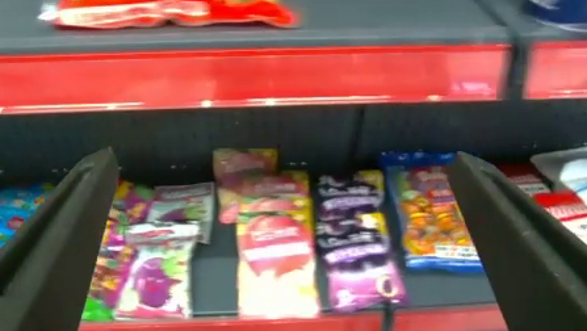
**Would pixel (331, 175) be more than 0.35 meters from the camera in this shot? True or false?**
true

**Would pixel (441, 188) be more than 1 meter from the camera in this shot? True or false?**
false

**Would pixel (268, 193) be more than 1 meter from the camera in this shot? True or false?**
false

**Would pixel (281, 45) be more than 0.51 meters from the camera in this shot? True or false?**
false

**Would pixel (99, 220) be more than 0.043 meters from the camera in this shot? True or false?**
true

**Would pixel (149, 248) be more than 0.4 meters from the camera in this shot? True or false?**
true

